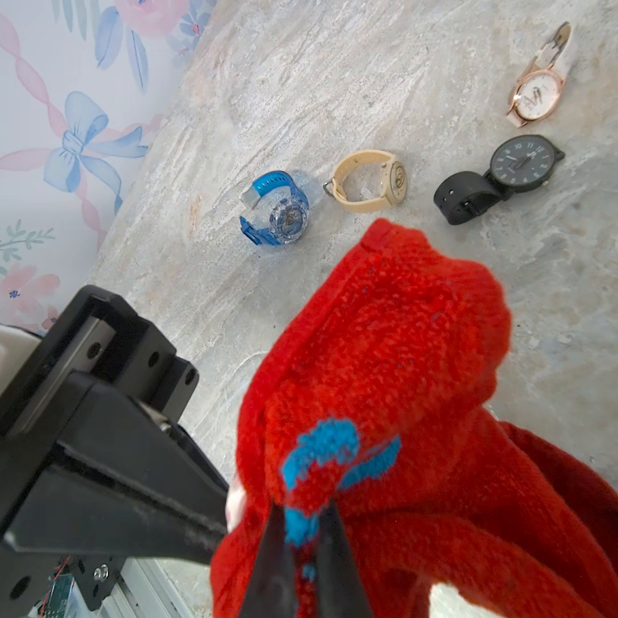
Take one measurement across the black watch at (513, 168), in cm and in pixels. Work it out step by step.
Real size ≈ 8.6 cm
Edge pixels: (437, 206), (556, 147)
Size in the image = √((556 - 437)² + (206 - 147)²) = 133 px
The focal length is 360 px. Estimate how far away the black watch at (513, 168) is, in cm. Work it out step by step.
Depth = focal length × real size / size in the image = 360 × 8.6 / 133 = 23.3 cm
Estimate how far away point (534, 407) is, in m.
0.213
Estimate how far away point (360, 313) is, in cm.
8.3
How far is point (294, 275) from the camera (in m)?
0.343
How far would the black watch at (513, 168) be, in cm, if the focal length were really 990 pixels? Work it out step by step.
Depth = focal length × real size / size in the image = 990 × 8.6 / 133 = 64.0 cm
